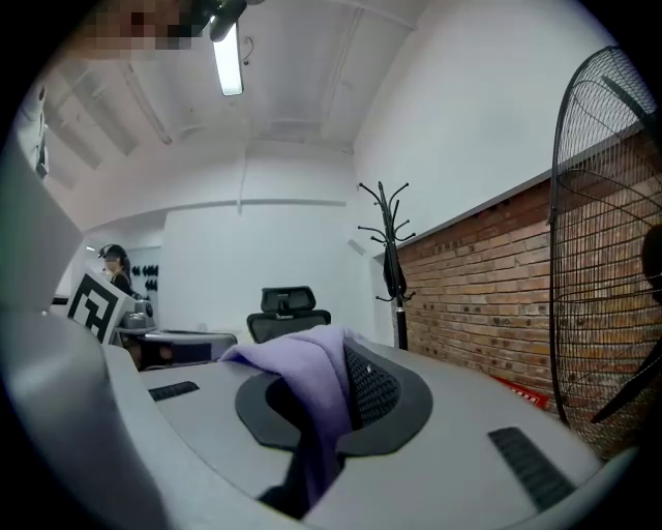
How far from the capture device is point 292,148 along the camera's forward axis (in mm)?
1855

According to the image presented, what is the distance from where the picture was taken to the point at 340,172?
6.408 ft

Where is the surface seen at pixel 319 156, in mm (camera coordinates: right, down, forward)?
(-225, -1485, 1921)

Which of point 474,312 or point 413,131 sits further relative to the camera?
point 413,131

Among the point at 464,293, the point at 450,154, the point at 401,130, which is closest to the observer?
the point at 450,154

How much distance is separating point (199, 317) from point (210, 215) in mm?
1149

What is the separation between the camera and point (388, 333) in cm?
153.3

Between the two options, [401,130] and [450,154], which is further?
[401,130]

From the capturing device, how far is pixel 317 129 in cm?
182.7

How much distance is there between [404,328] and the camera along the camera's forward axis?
0.76 m

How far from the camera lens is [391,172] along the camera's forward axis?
1207 mm

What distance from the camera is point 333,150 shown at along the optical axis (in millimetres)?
2001

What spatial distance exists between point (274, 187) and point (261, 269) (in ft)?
3.23

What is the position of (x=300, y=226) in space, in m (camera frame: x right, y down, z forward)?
(-0.395, -0.424, 1.724)

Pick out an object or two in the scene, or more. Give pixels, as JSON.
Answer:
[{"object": "cloth", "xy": [309, 385]}]

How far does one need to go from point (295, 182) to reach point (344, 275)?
1.28 metres

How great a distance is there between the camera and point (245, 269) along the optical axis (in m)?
1.50

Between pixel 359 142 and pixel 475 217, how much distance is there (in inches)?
73.02
